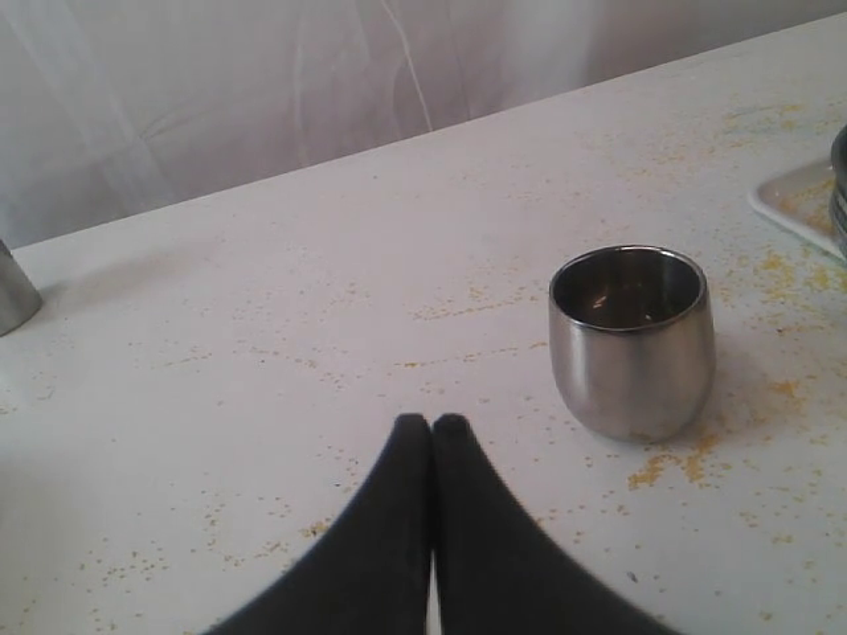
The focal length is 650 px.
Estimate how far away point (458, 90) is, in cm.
77.9
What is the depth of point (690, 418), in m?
0.301
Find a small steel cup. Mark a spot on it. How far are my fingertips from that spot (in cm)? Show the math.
Where the fingertips would meet: at (431, 462), depth ≈ 12.0 cm
Small steel cup: at (630, 311), depth ≈ 32.5 cm
Ahead = object depth - fingertip depth = 32.5 - 12.0 = 20.5 cm
Right of the fingertips ≈ 10.2 cm
Down from the fingertips ≈ -2.1 cm
Straight-line distance = sqrt(ahead^2 + right^2 + down^2) = sqrt(20.5^2 + 10.2^2 + (-2.1)^2) = 23.0 cm
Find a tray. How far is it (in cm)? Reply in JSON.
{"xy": [792, 197], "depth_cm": 44.9}
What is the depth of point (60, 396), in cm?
46.1
